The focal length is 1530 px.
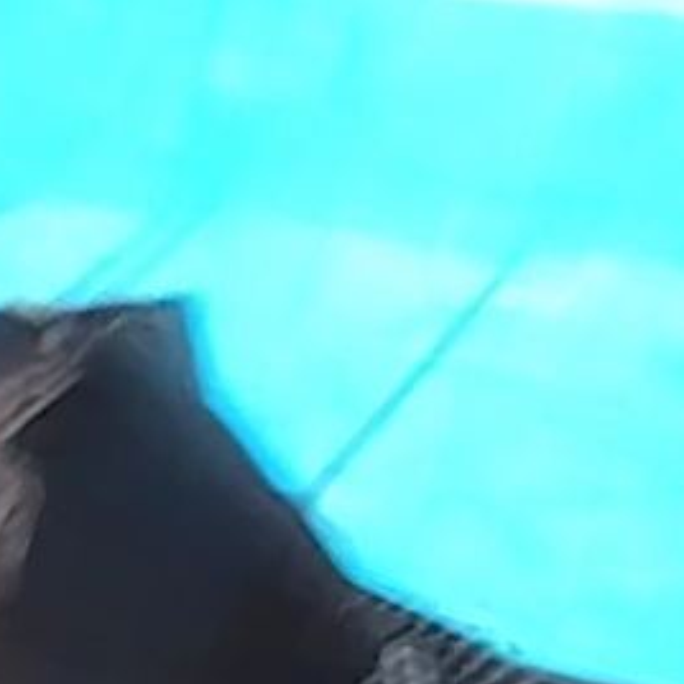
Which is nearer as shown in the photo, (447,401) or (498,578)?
(498,578)

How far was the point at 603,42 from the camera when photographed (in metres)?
0.992

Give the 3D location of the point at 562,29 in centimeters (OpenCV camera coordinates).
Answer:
(14.1, -20.1, 100.8)

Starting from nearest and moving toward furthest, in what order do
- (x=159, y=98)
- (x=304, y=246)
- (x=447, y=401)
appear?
(x=447, y=401) → (x=304, y=246) → (x=159, y=98)

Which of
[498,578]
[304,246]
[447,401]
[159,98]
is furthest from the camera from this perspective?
[159,98]

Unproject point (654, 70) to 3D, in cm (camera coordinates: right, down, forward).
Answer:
(19.2, -16.8, 97.0)

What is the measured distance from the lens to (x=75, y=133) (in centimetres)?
86.2

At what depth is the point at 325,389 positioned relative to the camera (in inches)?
27.32

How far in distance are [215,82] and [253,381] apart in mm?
293

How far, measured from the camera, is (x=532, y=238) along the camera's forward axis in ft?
2.665

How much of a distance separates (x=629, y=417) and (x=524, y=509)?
72 millimetres

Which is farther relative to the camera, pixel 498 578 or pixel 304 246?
pixel 304 246

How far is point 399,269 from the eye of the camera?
787 mm

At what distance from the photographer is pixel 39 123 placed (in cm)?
86.1

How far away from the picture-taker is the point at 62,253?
0.769 meters

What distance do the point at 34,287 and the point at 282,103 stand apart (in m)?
0.233

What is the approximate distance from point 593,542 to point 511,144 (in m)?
0.317

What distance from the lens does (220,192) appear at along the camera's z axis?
836 mm

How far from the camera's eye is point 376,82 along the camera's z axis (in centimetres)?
93.9

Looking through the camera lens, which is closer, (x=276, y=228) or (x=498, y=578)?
(x=498, y=578)

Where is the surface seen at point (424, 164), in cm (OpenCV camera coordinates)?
(4.6, -10.0, 87.0)

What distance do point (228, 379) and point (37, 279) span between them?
125 mm

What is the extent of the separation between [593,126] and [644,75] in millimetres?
75
